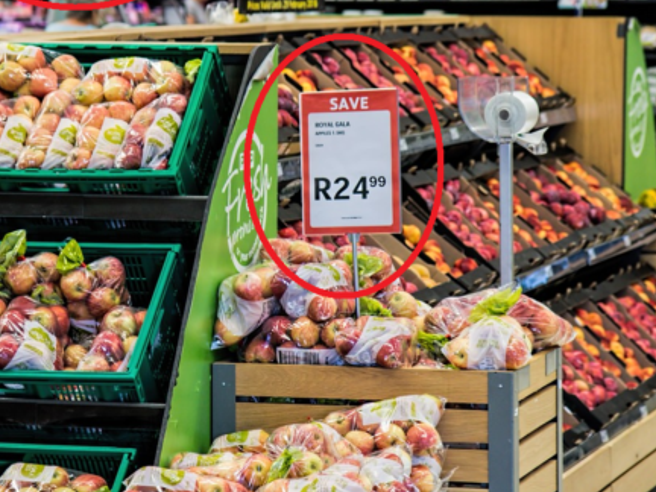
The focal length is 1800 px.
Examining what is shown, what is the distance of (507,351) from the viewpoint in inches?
148

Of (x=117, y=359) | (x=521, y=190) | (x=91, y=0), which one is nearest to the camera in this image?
(x=117, y=359)

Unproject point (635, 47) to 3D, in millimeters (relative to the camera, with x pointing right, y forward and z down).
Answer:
(1220, 7237, -789)

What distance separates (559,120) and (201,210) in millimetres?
3463

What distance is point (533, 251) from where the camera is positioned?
5793mm

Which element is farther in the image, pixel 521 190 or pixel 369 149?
pixel 521 190

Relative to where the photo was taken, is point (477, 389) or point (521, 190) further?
point (521, 190)

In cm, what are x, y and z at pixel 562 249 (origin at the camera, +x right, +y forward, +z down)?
(77, 599, 1)

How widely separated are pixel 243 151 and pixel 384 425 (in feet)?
2.40

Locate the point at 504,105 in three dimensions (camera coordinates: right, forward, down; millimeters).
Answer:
(441, 4526, -351)

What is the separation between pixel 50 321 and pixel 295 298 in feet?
1.87

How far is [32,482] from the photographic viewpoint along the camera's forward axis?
3.45m

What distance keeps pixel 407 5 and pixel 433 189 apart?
15.6ft

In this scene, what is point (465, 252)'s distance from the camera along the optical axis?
5574mm

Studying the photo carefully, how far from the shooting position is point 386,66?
19.7ft

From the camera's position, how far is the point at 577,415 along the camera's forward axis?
17.5 ft

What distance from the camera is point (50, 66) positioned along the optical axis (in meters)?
4.06

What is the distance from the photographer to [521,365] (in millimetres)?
3775

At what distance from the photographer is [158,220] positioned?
3.74 metres

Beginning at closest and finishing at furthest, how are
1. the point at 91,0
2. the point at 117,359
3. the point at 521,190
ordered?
the point at 117,359
the point at 521,190
the point at 91,0

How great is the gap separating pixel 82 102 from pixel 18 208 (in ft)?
0.99

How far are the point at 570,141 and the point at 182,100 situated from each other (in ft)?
12.0

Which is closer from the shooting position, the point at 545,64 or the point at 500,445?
the point at 500,445
